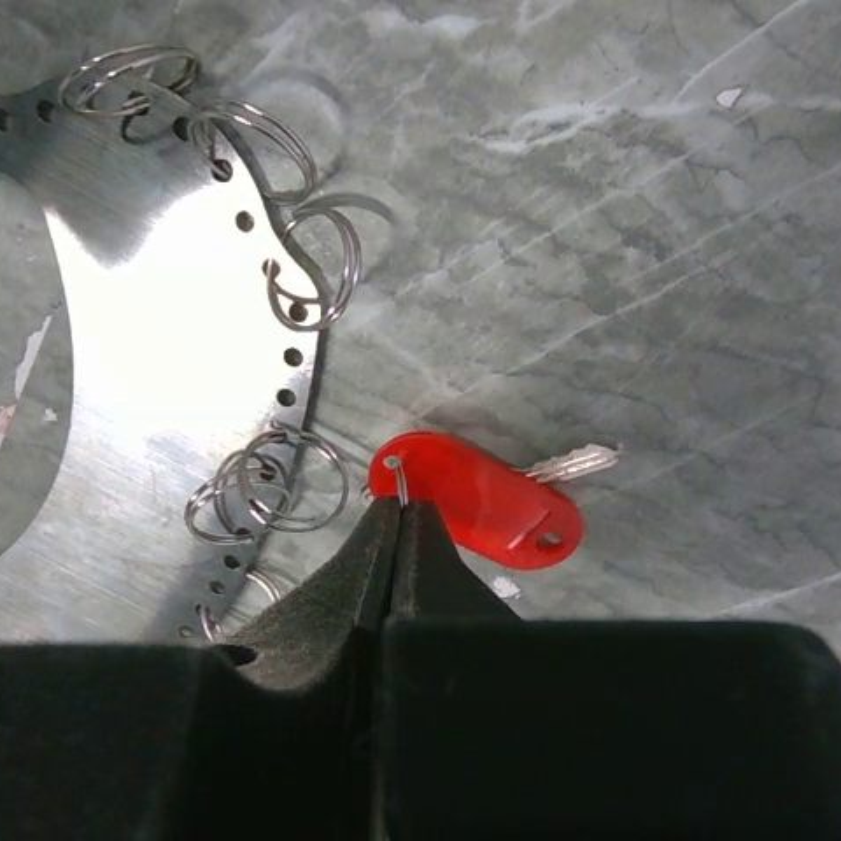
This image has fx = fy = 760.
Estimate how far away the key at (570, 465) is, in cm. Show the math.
True size: about 1.8 cm
Endpoints: (534, 478), (618, 449)
Apparent size = sqrt((618 - 534)^2 + (478 - 449)^2) = 89 px
Distance = focal length * true size / apparent size = 760 * 1.8 / 89 = 15.4 cm
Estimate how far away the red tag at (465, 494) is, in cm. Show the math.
True size: about 4.5 cm
Endpoints: (380, 449), (572, 550)
Apparent size = sqrt((572 - 380)^2 + (550 - 449)^2) = 217 px
Distance = focal length * true size / apparent size = 760 * 4.5 / 217 = 15.8 cm
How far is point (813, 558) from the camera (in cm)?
15.8
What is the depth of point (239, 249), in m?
0.145
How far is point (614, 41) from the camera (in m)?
0.120
